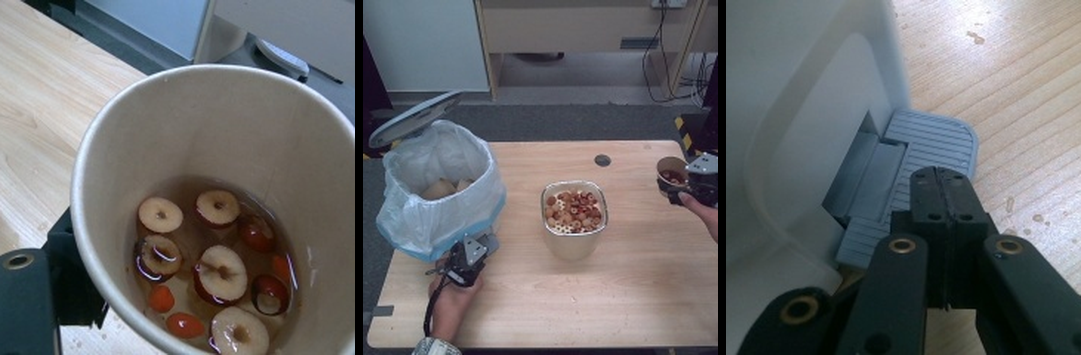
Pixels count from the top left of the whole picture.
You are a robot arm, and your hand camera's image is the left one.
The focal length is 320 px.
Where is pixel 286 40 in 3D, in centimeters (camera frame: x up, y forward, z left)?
(56.3, 130.7, -44.8)

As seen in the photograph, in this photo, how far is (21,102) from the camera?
377 mm

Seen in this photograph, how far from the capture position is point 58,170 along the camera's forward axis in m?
0.324

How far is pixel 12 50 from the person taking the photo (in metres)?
0.441

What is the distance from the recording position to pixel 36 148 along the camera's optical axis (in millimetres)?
336

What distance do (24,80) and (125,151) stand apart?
14.70 inches

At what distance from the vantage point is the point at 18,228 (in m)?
0.275

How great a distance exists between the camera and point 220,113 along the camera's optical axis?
11.1 centimetres

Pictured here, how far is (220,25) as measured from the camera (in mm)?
1571

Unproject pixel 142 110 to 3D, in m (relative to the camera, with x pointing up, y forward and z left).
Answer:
(0.020, 0.095, 0.010)

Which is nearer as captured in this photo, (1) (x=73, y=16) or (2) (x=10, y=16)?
(2) (x=10, y=16)

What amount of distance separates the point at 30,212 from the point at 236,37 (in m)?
1.797

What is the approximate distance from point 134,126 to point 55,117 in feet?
1.021

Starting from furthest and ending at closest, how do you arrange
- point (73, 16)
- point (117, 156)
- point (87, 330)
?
point (73, 16) > point (87, 330) > point (117, 156)

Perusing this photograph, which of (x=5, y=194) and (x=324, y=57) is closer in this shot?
(x=5, y=194)

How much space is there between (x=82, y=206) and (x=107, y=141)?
0.073 ft

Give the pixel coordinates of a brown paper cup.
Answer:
[225, 123]

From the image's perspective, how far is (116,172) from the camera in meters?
0.094
